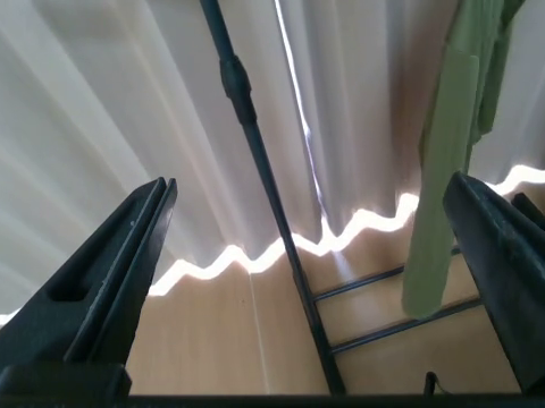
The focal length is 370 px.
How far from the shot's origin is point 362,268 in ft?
3.605

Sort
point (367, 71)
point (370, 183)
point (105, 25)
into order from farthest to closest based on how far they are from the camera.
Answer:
point (370, 183) → point (367, 71) → point (105, 25)

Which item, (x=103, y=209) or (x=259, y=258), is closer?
(x=103, y=209)

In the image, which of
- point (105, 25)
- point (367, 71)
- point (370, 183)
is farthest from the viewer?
point (370, 183)

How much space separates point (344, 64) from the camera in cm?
70.6

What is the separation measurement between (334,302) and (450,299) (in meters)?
0.314

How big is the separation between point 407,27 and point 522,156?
56.0cm

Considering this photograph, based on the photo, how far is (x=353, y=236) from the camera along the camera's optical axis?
3.835ft

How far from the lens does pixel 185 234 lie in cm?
102.5

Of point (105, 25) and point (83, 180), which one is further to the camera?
point (83, 180)

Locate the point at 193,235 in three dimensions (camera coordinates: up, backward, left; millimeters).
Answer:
(-86, -1028, 217)

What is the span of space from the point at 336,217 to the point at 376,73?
1.477ft

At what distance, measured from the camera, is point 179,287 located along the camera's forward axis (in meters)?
1.197

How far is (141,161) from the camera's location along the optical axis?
0.791m

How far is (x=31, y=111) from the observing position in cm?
66.8

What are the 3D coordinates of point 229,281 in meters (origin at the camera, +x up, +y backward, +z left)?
(-0.245, -1.169, 0.133)

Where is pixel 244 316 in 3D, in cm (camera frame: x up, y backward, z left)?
(-33.2, -108.9, 8.1)

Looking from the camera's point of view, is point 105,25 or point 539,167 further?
point 539,167

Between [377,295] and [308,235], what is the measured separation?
0.864 feet

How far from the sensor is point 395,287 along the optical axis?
1.048m

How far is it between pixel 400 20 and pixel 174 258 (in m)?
0.865

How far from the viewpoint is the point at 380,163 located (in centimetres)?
94.5

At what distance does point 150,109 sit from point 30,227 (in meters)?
0.444
